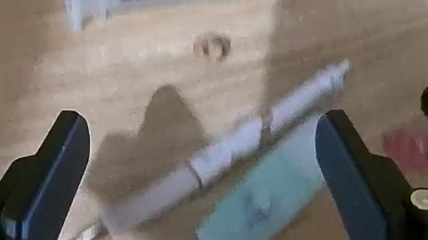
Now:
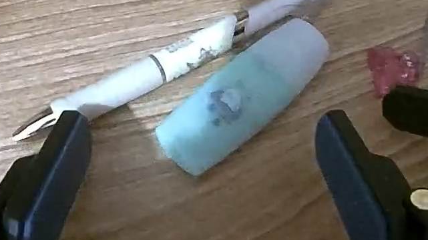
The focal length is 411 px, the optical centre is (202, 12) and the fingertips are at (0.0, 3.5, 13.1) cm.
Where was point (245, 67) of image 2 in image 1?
[272, 171]
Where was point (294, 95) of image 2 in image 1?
[317, 189]
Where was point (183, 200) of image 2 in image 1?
out of view
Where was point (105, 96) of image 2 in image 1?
[149, 204]
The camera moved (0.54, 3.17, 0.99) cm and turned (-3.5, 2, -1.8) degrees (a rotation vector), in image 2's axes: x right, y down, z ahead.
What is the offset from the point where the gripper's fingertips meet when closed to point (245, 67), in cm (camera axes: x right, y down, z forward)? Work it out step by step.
In image 1: (272, 171)
Lens distortion: too large to triangulate
Depth by eye ≈ 13.8 cm
Right of the camera = (x - centre x) * depth / focal length = (245 - 202) * 13.8 / 411 = 1.4 cm
Down from the camera = (y - centre y) * depth / focal length = (67 - 12) * 13.8 / 411 = 1.8 cm
From the fingertips = (right, down, depth) - fingertips = (1.4, 1.8, 13.8) - (0.0, 3.5, 13.1) = (1.4, -1.7, 0.7) cm
If I closed now, would that point be between the fingertips? maybe
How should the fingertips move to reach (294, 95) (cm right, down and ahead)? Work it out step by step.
In image 1: (317, 189)
Lens distortion: too large to triangulate
Depth by eye ≈ 13.9 cm
Right of the camera = (x - centre x) * depth / focal length = (294 - 202) * 13.9 / 411 = 3.1 cm
Down from the camera = (y - centre y) * depth / focal length = (95 - 12) * 13.9 / 411 = 2.8 cm
From the fingertips = (right, down, depth) - fingertips = (3.1, 2.8, 13.9) - (0.0, 3.5, 13.1) = (3.1, -0.7, 0.8) cm
If I closed now, would that point be between the fingertips? maybe
